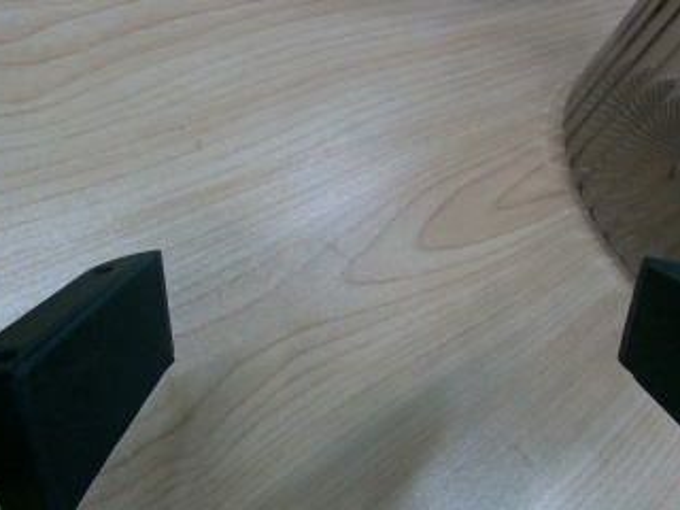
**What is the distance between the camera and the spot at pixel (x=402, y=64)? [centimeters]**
around 19.1 centimeters

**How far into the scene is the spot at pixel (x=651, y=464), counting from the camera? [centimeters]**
around 13.1 centimeters

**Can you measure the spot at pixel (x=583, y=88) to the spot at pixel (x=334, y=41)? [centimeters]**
around 10.4 centimeters

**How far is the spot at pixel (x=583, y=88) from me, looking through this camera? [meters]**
around 0.187 meters

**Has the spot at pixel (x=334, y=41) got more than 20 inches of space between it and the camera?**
no

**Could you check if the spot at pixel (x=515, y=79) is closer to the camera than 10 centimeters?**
no

